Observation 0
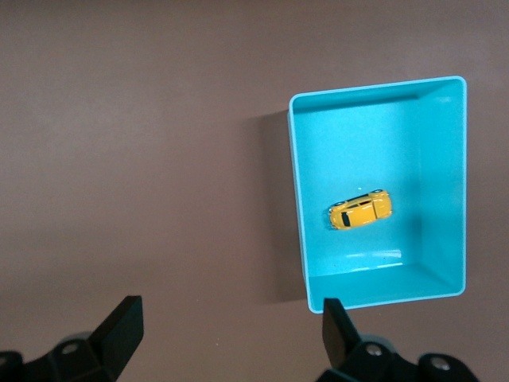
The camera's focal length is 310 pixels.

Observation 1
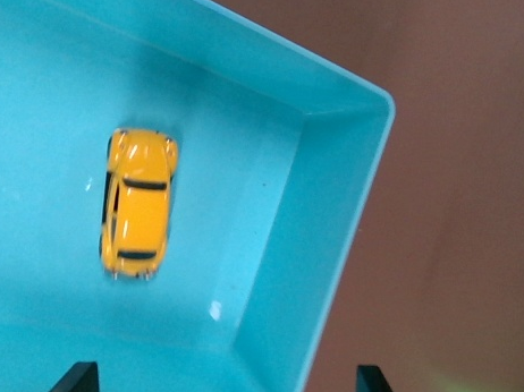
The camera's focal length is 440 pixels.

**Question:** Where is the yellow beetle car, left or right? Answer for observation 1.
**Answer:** left

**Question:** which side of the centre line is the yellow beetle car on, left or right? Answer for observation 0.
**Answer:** right

